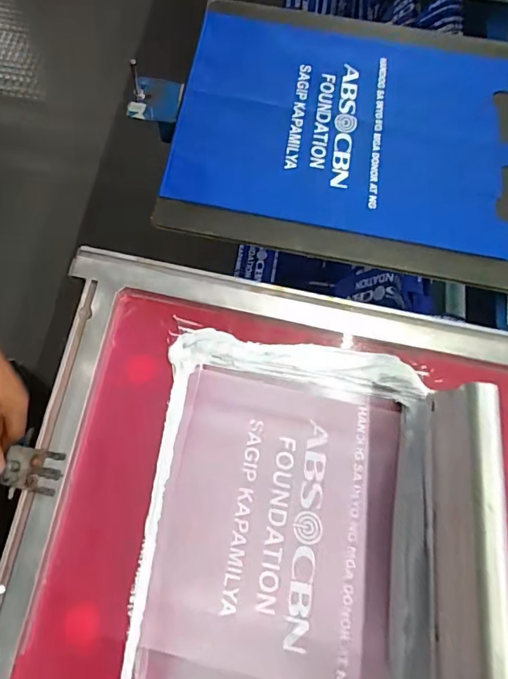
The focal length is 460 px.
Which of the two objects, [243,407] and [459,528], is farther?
[243,407]

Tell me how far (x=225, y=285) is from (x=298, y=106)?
0.300 metres

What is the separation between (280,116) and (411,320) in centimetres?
32.6

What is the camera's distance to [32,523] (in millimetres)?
459

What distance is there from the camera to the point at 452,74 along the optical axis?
0.661 metres

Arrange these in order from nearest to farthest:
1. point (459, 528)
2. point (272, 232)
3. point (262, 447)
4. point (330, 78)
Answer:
1. point (459, 528)
2. point (262, 447)
3. point (272, 232)
4. point (330, 78)

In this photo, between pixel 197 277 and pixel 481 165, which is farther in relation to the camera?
pixel 481 165

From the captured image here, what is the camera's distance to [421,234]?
1.976ft

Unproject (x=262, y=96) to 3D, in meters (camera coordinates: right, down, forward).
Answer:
(0.013, -0.345, 0.617)

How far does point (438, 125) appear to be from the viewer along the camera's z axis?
646 millimetres

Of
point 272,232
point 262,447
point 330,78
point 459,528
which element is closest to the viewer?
point 459,528

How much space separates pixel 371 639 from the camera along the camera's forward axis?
501mm

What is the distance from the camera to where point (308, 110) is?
24.44 inches

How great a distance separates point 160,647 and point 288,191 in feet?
1.670

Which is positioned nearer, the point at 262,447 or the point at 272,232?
the point at 262,447

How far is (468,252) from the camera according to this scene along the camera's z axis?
23.70 inches

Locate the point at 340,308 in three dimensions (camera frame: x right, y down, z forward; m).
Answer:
(0.094, -0.040, 0.538)

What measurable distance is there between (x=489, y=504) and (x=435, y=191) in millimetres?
394

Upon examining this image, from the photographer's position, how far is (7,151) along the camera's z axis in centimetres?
143.4

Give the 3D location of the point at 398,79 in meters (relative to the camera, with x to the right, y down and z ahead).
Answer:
(0.210, -0.380, 0.652)

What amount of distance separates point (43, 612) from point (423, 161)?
686mm

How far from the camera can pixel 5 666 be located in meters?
0.436

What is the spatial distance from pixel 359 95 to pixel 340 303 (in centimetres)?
32.8
